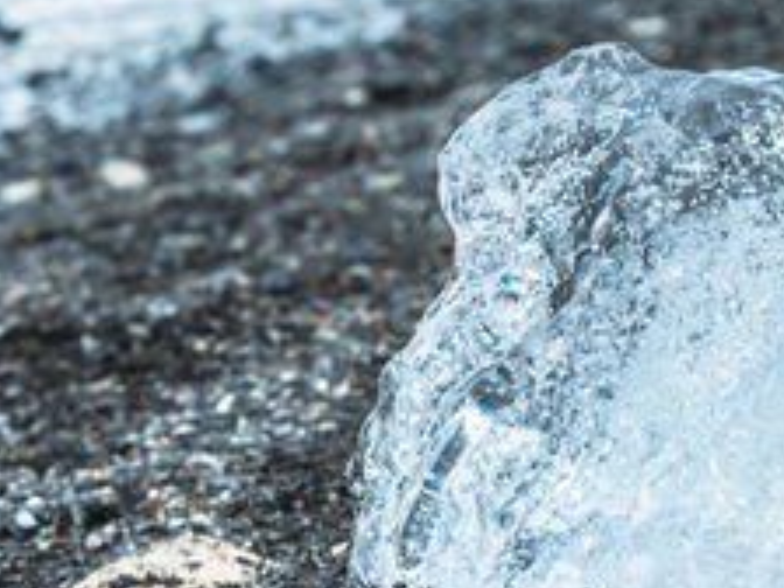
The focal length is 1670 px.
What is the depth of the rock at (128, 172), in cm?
472.3
